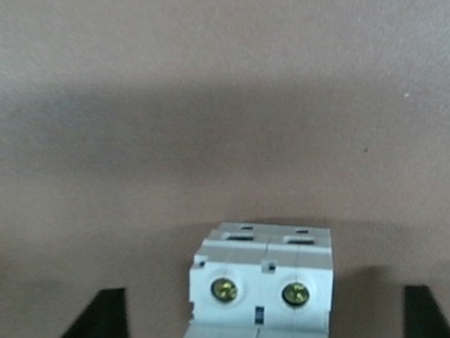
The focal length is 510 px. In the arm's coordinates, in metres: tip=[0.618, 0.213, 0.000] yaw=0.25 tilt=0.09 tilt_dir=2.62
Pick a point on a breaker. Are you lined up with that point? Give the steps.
Breaker: at (256, 329)
Spot straight below the gripper: (265, 300)
Offset right in the image ≈ 0.002 m
Offset up in the image ≈ 0.007 m (measured in the arm's xy plane; from this camera angle, the point appears below the landing spot)
Image right, in the arm's axes = (cos(yaw), sin(yaw)) = (cos(0.25), sin(0.25)) = (0.969, 0.247)
Image up, in the arm's axes = (-sin(yaw), cos(yaw)) = (-0.247, 0.969)
Move = offset right × image right + offset up × image up = 0.002 × (0.969, 0.247) + 0.007 × (-0.247, 0.969) = (0.000, 0.007) m
Target = tip + move = (0.618, 0.213) + (0.000, 0.007) = (0.618, 0.220) m
Distance to move = √(0.000² + 0.007²) = 0.007 m
Lined up (within 0.02 m)? 0.007 < 0.02, so yes
